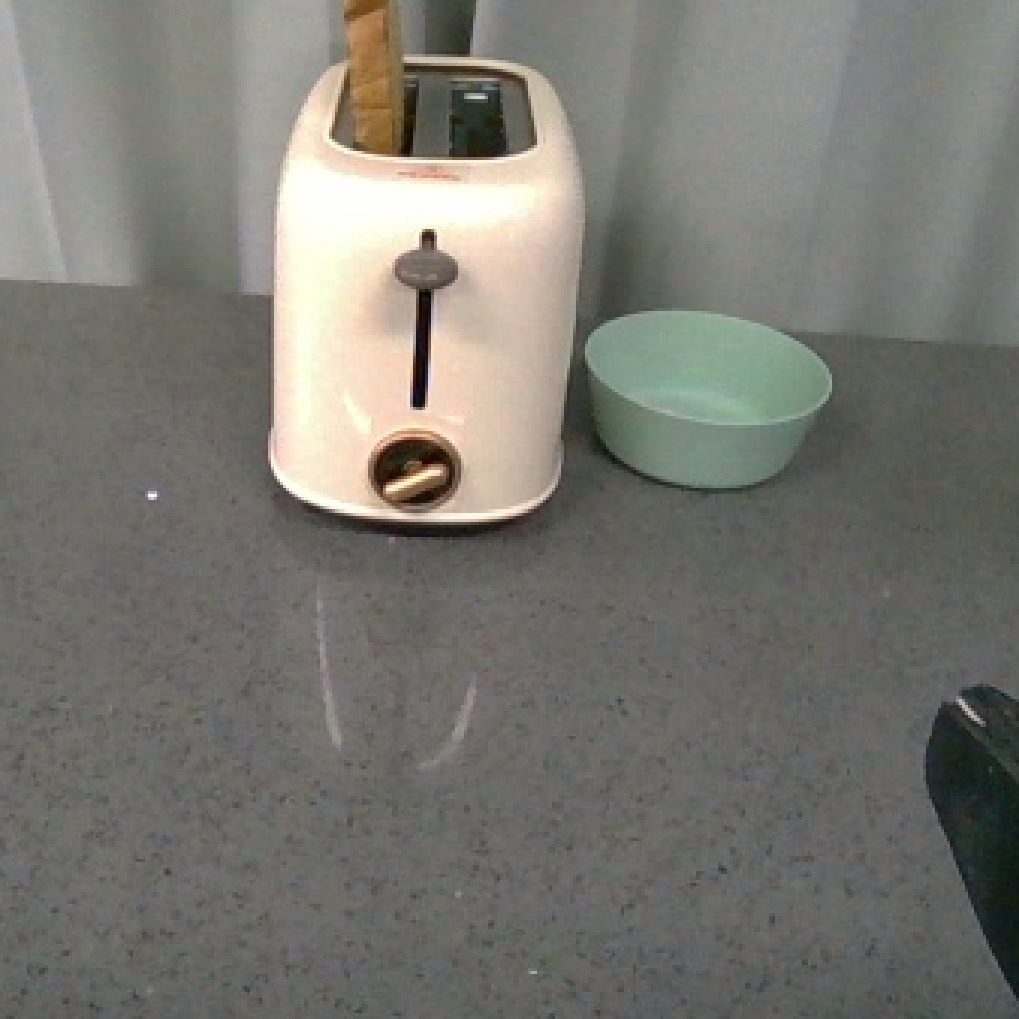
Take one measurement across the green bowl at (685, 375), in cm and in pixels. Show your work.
Physical size ≈ 11.5 cm
Edges: (592, 399), (827, 399)
Size in the image = 827 - 592 = 235 px
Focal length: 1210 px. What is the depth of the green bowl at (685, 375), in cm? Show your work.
Depth = focal length * physical size / size in the image = 1210 * 11.5 / 235 = 59.2 cm
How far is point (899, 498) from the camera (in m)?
0.584
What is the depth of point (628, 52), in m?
0.681
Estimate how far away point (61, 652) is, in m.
0.476
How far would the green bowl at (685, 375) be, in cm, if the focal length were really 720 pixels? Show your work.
Depth = focal length * physical size / size in the image = 720 * 11.5 / 235 = 35.2 cm
